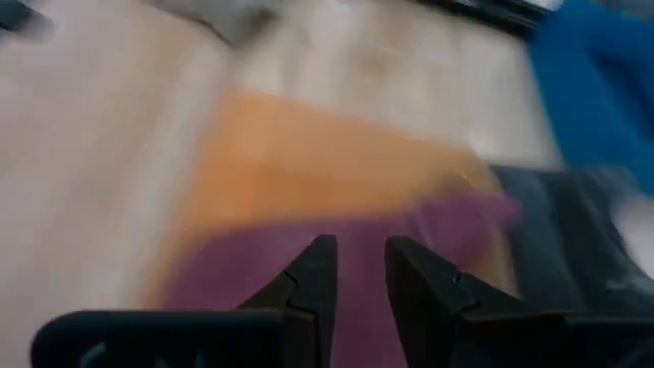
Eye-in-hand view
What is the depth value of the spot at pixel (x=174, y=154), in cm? Its depth is about 24.1 cm.
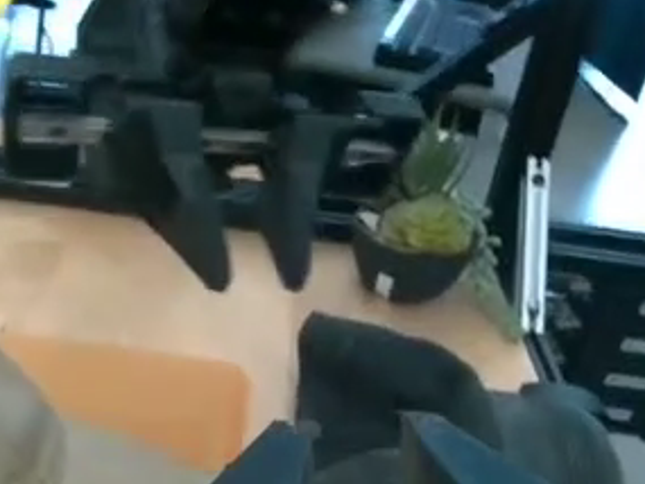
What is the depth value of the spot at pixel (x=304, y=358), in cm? Its depth is about 46.7 cm.
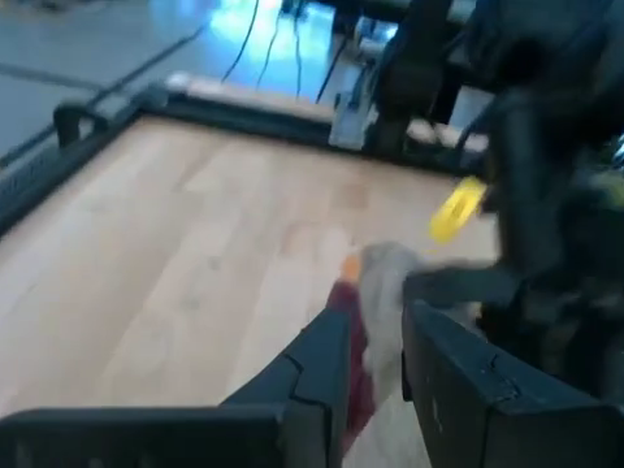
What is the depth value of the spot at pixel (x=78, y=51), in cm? Its depth is about 299.1 cm.
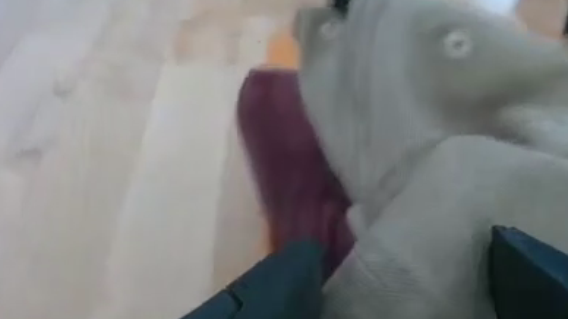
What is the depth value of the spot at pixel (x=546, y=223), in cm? Its depth is about 10.6 cm.
